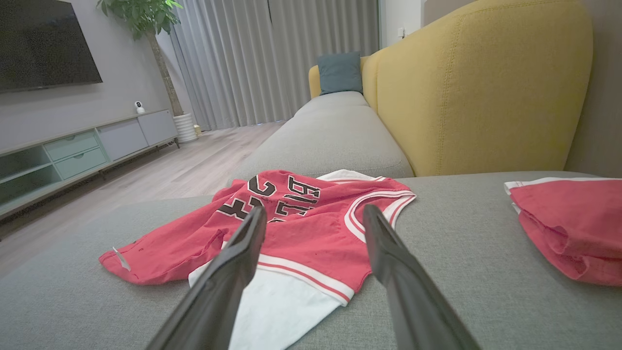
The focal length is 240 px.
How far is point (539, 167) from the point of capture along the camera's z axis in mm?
515

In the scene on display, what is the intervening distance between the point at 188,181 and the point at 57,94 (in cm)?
154.6

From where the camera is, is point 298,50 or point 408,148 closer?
point 408,148

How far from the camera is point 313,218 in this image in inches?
12.48

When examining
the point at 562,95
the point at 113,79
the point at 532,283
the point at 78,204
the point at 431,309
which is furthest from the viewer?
the point at 113,79

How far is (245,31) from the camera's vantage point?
331.7 cm

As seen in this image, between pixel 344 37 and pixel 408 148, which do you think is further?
pixel 344 37

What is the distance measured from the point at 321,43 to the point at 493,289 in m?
3.773

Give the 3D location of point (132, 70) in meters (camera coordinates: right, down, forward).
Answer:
(-2.136, -1.484, 2.776)

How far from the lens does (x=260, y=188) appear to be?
0.376 meters

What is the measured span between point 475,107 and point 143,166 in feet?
9.432

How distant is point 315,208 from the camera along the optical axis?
0.355m

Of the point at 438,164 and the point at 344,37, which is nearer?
the point at 438,164

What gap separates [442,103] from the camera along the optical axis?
508 millimetres

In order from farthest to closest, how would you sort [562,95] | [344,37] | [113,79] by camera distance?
[344,37] → [113,79] → [562,95]

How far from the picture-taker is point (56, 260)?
15.06 inches

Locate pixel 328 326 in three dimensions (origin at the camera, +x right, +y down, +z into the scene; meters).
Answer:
(0.015, 0.115, 0.207)

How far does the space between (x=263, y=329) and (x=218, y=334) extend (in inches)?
6.80

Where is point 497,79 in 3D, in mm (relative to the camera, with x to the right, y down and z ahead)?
(363, -224, 451)

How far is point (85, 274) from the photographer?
32.9 cm

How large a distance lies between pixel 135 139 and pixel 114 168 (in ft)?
1.688

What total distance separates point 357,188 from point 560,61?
0.464 meters

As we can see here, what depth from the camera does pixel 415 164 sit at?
66.8 cm
